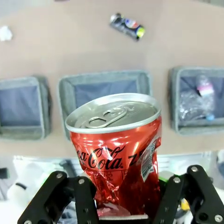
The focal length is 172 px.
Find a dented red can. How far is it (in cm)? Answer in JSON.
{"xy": [114, 144], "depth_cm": 9.7}
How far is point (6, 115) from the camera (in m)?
0.609
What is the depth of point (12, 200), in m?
0.552
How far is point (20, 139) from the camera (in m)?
0.567
